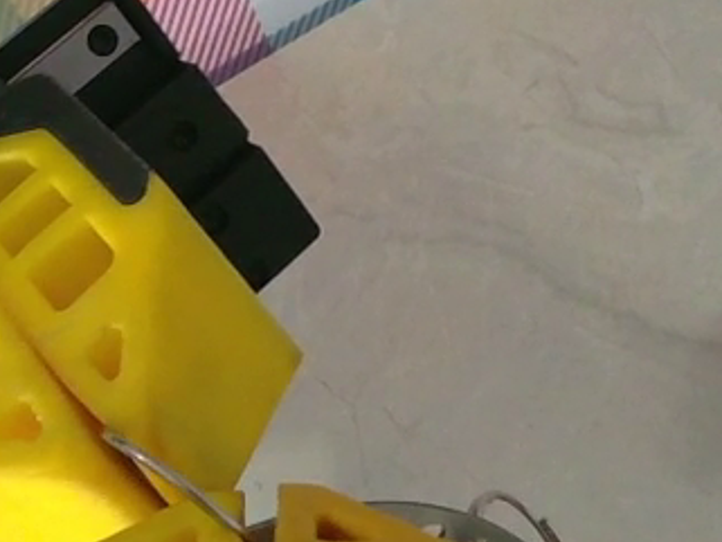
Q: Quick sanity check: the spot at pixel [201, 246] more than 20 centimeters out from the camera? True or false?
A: false
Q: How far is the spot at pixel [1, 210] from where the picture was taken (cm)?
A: About 11.4 centimeters from the camera.
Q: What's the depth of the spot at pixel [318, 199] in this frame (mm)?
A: About 569 millimeters from the camera.
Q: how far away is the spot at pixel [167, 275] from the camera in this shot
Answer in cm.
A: 10.1 centimeters.
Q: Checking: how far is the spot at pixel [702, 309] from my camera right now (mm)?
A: Around 420 millimeters.
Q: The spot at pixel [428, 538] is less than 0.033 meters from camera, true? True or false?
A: false
